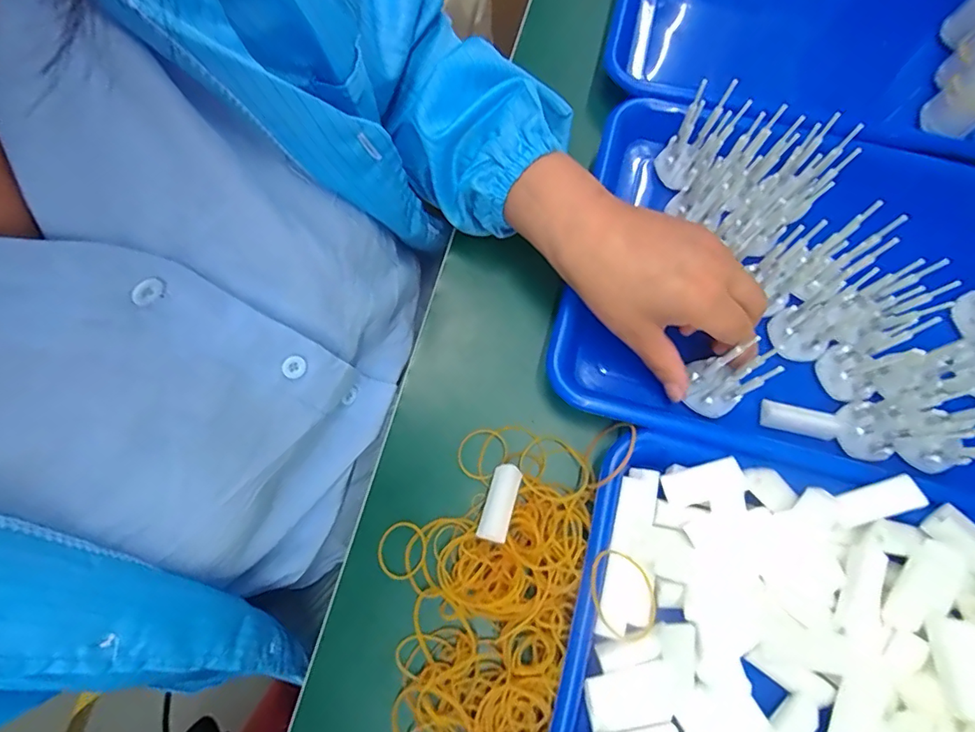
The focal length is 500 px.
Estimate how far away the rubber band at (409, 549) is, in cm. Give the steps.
Edges: (402, 521), (402, 581)
Physical size: about 3.8 cm
Apparent size = 581 - 521 = 60 px
Distance from the camera = focal length * physical size / apparent size = 500 * 3.8 / 60 = 31.7 cm
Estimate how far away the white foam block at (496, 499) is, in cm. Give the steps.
Edges: (511, 463), (489, 542)
Physical size: about 5.1 cm
Apparent size = sqrt((511 - 489)^2 + (542 - 463)^2) = 82 px
Distance from the camera = focal length * physical size / apparent size = 500 * 5.1 / 82 = 31.1 cm
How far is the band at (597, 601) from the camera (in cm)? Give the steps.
Edges: (623, 552), (623, 640)
Physical size: about 5.1 cm
Apparent size = 640 - 552 = 88 px
Distance from the camera = focal length * physical size / apparent size = 500 * 5.1 / 88 = 29.0 cm
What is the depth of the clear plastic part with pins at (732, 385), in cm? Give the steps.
Edges: (689, 386), (783, 371)
Physical size: about 5.9 cm
Apparent size = sqrt((783 - 689)^2 + (386 - 371)^2) = 95 px
Distance from the camera = focal length * physical size / apparent size = 500 * 5.9 / 95 = 31.1 cm
